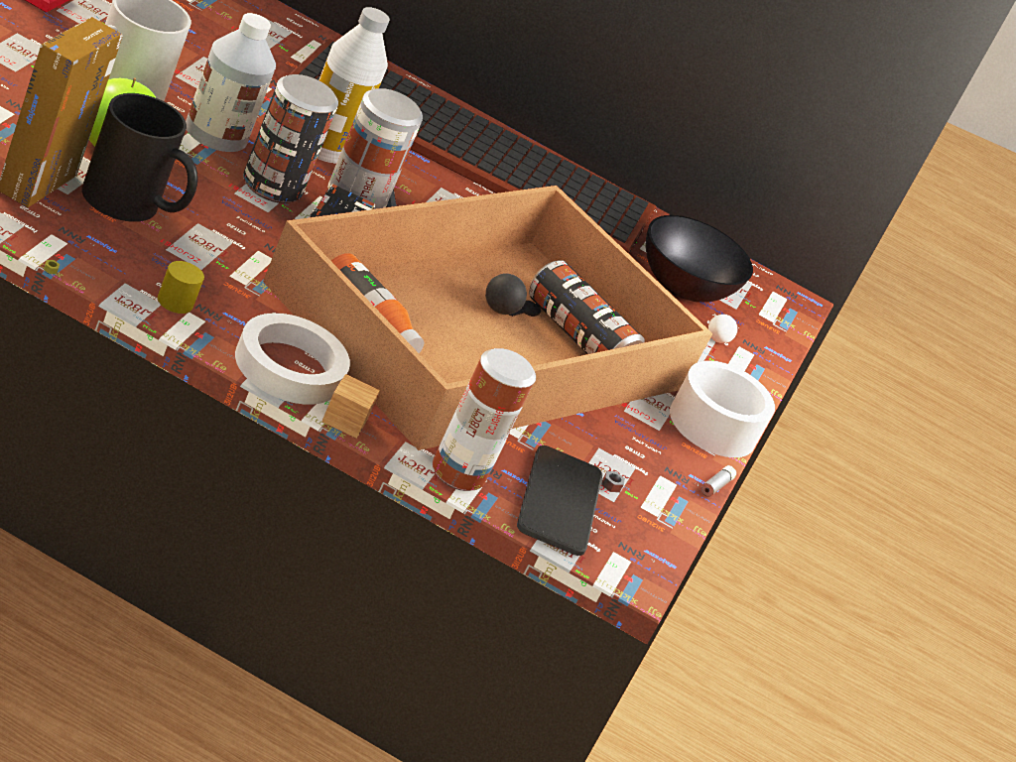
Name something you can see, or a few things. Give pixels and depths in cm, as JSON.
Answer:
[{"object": "battery", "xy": [718, 481], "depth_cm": 229.3}, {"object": "phone", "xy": [560, 500], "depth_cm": 217.6}]

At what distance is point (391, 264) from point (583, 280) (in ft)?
0.66

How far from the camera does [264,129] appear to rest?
7.828 ft

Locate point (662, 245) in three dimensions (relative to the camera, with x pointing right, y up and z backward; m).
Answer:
(0.174, 0.153, -2.620)

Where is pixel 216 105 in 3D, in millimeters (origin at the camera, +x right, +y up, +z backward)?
(-305, 288, -2429)

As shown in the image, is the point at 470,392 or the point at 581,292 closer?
the point at 470,392

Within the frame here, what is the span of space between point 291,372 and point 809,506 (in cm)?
214.2

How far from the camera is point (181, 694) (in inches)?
125.09

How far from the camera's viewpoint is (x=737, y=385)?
2.41 meters

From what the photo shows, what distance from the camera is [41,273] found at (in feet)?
7.11

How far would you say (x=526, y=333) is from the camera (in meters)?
2.40

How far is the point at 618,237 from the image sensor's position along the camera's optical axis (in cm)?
260.2

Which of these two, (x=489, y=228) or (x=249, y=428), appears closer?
(x=489, y=228)

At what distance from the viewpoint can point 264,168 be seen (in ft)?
7.86

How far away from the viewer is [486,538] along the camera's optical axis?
6.969 ft

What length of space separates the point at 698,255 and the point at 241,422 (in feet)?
2.45

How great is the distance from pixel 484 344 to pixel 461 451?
25.5 cm

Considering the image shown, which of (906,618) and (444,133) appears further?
(906,618)
